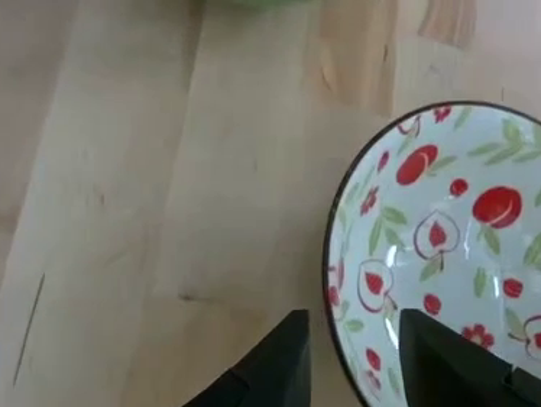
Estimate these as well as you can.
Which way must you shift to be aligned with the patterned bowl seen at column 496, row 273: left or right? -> right
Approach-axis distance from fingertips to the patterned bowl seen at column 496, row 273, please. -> 8.2 cm
